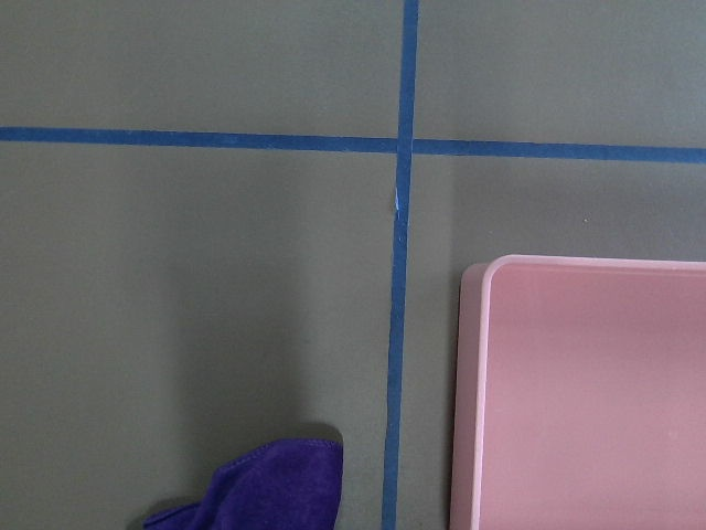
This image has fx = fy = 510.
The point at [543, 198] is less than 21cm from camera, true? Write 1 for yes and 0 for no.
0
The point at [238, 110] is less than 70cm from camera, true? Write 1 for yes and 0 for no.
1
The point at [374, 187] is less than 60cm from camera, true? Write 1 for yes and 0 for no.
1
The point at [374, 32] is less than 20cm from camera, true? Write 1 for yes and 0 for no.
0
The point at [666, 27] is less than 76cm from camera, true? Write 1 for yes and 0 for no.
1
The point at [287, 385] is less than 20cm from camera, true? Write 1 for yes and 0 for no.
0
